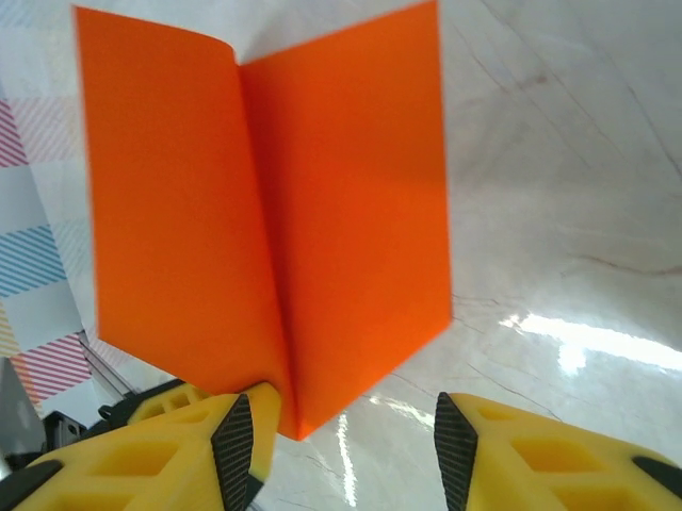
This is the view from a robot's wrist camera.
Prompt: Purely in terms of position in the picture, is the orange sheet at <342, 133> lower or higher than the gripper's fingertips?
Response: Higher.

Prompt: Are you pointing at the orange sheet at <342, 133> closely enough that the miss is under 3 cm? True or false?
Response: False.

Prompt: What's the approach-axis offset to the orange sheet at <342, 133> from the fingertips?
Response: Approximately 8.4 cm.

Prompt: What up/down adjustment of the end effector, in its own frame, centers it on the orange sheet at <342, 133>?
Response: Up 4.6 cm.

